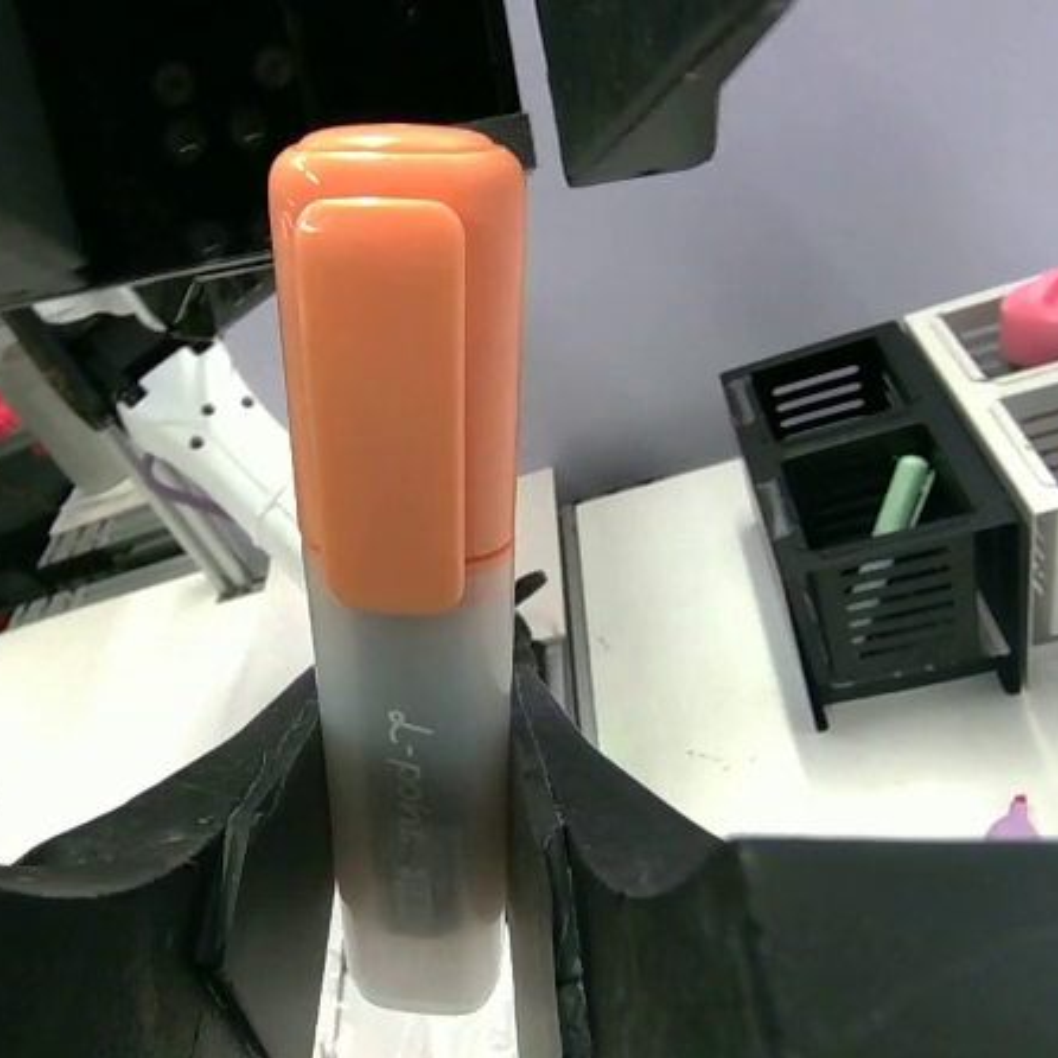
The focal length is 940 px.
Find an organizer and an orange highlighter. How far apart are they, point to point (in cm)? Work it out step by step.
Organizer: at (921, 606), depth ≈ 47.1 cm
Orange highlighter: at (394, 219), depth ≈ 7.9 cm
Offset across the image ≈ 24.6 cm
Depth offset = 47.1 - 7.9 = 39.2 cm
Straight-line distance = √(offset across the image² + depth offset²) = √(24.6² + 39.2²) = 46.3 cm
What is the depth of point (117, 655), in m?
0.844
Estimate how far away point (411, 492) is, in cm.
9.2
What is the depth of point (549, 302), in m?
0.689
